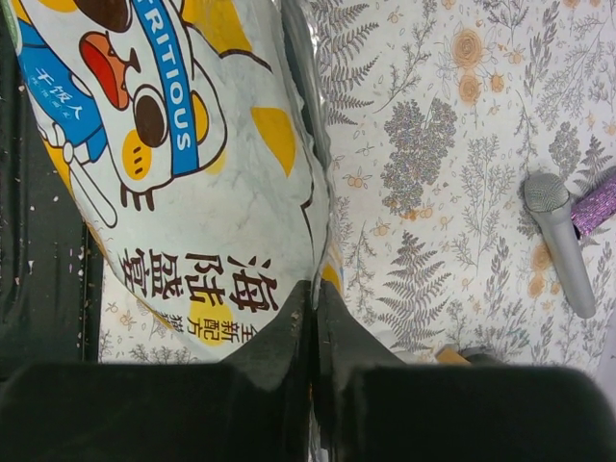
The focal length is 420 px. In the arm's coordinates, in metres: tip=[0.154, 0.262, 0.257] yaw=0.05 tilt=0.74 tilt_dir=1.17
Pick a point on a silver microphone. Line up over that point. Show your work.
Silver microphone: pixel (547, 197)
Spot straight below the gripper: (216, 200)
Gap right in the image ≈ 0.370 m
Gap up in the image ≈ -0.013 m
Image right, in the arm's axes = (cos(yaw), sin(yaw)) = (cos(0.05), sin(0.05)) = (0.999, 0.050)
Image up, in the arm's axes = (-sin(yaw), cos(yaw)) = (-0.050, 0.999)
Move = gap right * image right + gap up * image up = 0.370 * (0.999, 0.050) + (-0.013) * (-0.050, 0.999) = (0.370, 0.006) m
Goal = tip + move = (0.154, 0.262) + (0.370, 0.006) = (0.524, 0.268) m
Distance to move = sqrt(0.370^2 + 0.006^2) = 0.370 m
Lined up before moving (within 0.02 m)? 0.370 >= 0.02, so no
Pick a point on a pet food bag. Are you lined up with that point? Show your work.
Pet food bag: pixel (167, 101)
Spot straight below the gripper: (216, 200)
Gap right in the image ≈ -0.043 m
Gap up in the image ≈ 0.067 m
Image right, in the arm's axes = (cos(yaw), sin(yaw)) = (cos(0.05), sin(0.05)) = (0.999, 0.050)
Image up, in the arm's axes = (-sin(yaw), cos(yaw)) = (-0.050, 0.999)
Move = gap right * image right + gap up * image up = -0.043 * (0.999, 0.050) + 0.067 * (-0.050, 0.999) = (-0.046, 0.065) m
Goal = tip + move = (0.154, 0.262) + (-0.046, 0.065) = (0.108, 0.327) m
Distance to move = sqrt((-0.046)^2 + 0.065^2) = 0.080 m
Lined up (within 0.02 m)? 0.080 >= 0.02, so no
